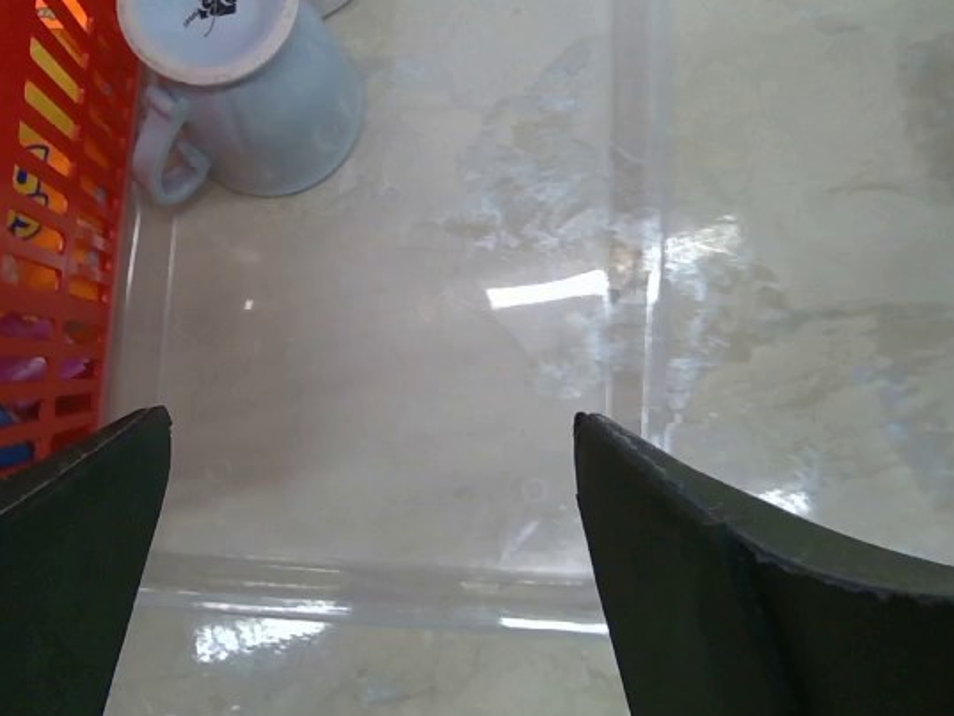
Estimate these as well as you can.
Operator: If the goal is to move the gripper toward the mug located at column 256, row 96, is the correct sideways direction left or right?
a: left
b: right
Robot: a
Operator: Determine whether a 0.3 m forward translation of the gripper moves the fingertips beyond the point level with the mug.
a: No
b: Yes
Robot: b
